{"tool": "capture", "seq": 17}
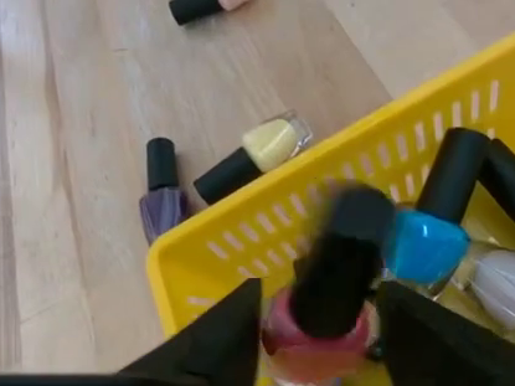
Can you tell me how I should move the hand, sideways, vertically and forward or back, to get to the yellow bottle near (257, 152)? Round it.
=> Left 1 in, up 1 in, forward 4 in.
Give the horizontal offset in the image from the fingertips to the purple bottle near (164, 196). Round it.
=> Left 3 in.
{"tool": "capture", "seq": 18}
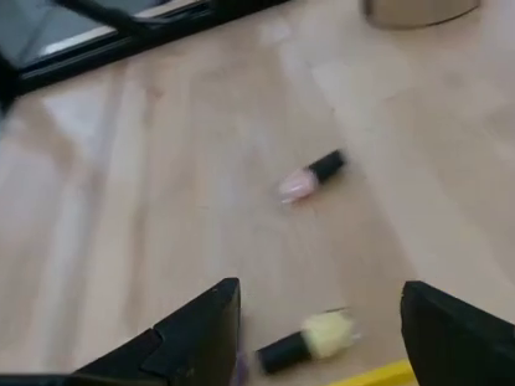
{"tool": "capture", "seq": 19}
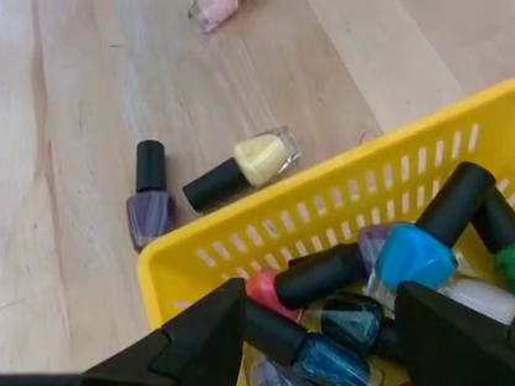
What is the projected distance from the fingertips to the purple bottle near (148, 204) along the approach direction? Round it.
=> Roughly 4 in.
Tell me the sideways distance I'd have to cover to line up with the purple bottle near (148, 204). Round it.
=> Left 3 in.
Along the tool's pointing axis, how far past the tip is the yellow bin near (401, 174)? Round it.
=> Roughly 2 in.
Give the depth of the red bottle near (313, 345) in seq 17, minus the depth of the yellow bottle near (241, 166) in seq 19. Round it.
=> -4 in.
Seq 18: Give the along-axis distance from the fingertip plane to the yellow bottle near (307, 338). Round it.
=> Roughly 4 in.
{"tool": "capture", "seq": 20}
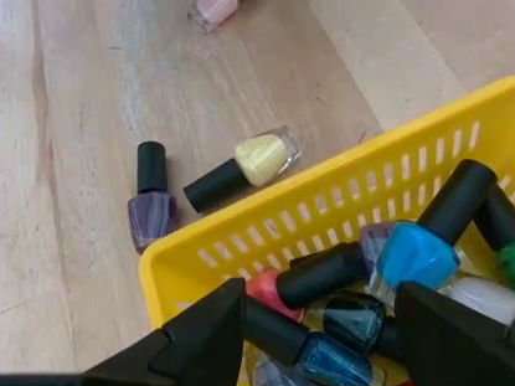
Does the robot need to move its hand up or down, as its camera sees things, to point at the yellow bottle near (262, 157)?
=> Up.
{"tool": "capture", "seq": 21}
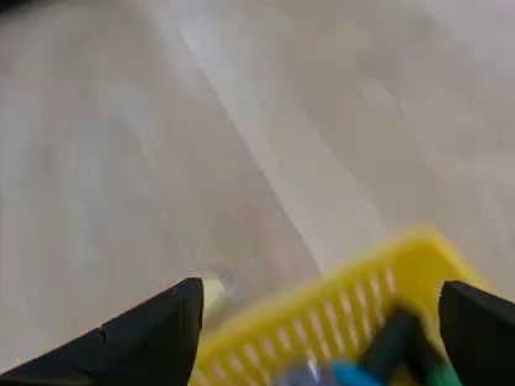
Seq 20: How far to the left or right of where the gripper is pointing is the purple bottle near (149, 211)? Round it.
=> Left 3 in.
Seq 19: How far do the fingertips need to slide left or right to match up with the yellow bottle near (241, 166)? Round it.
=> Left 1 in.
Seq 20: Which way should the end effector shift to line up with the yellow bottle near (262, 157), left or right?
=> Left.
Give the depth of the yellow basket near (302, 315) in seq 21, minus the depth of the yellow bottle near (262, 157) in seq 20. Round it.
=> -2 in.
